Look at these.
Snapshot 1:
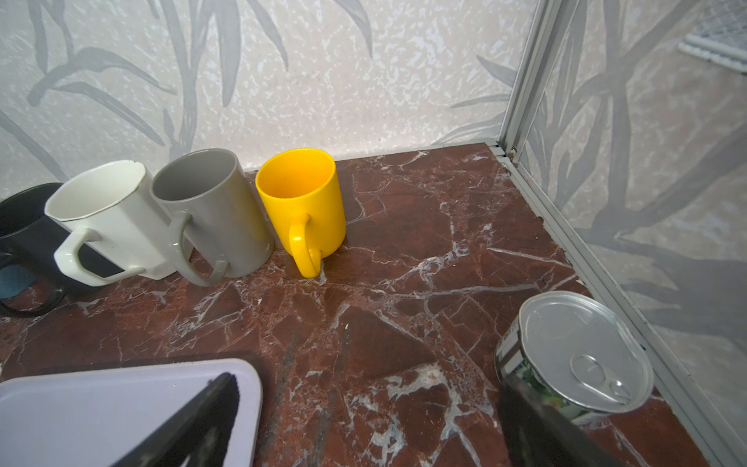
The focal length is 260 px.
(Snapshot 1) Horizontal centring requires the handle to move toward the right.
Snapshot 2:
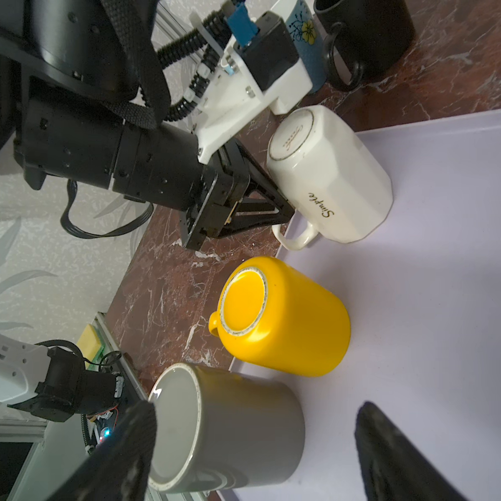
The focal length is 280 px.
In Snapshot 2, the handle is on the right.
